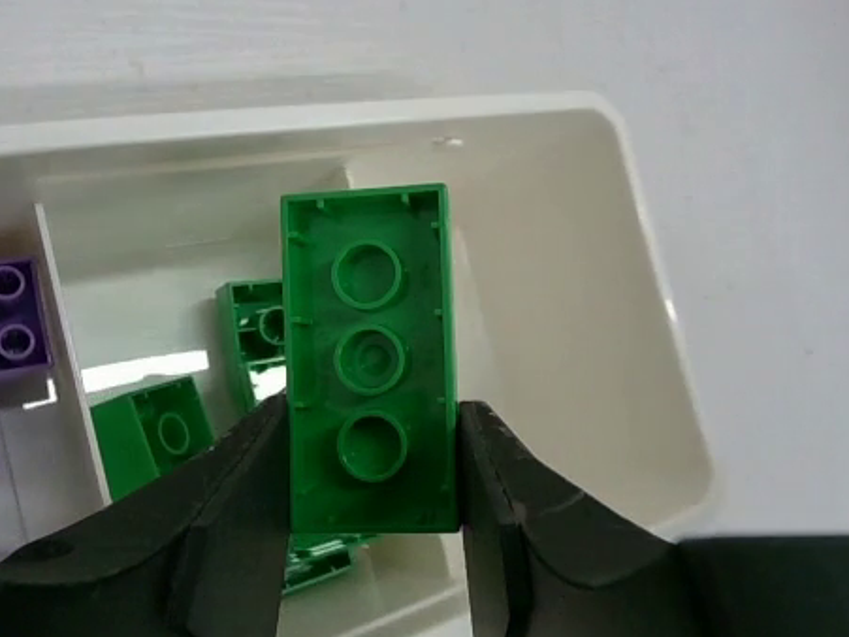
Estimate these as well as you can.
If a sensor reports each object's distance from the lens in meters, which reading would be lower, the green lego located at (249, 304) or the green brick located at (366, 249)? the green brick
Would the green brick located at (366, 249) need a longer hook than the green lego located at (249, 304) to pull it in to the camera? no
